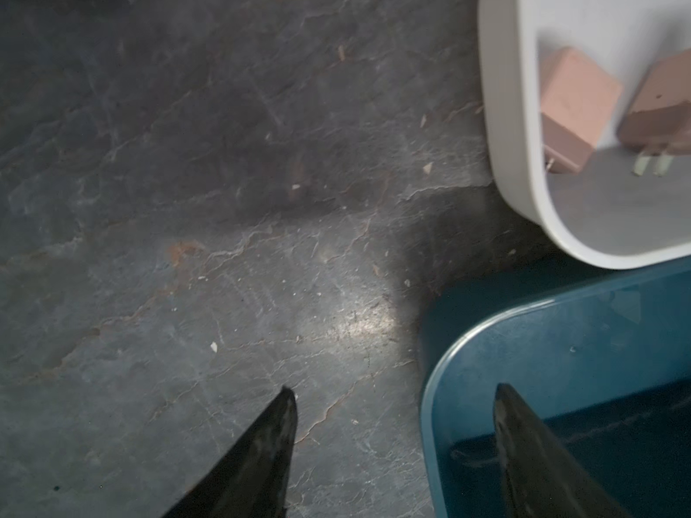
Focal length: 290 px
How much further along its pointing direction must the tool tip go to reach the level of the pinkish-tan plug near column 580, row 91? Something like 10.1 centimetres.
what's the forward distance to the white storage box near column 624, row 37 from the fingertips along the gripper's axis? 13.5 centimetres from the fingertips.
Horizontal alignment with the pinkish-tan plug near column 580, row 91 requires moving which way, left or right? Right, I think.
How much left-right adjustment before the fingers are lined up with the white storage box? 13.2 centimetres right, roughly.
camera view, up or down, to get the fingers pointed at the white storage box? Go up to aim at the white storage box.
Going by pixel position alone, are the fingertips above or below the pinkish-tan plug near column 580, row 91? In the picture, the fingertips are below the pinkish-tan plug near column 580, row 91.
